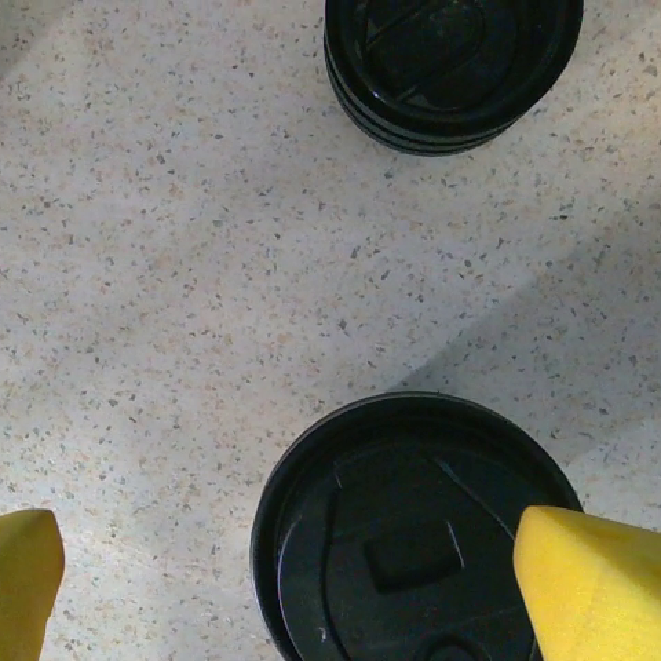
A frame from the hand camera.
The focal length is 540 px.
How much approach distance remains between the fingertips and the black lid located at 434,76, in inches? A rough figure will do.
Approximately 6 inches.
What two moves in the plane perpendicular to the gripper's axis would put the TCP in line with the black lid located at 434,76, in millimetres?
Go 58 millimetres to the right and 71 millimetres up.
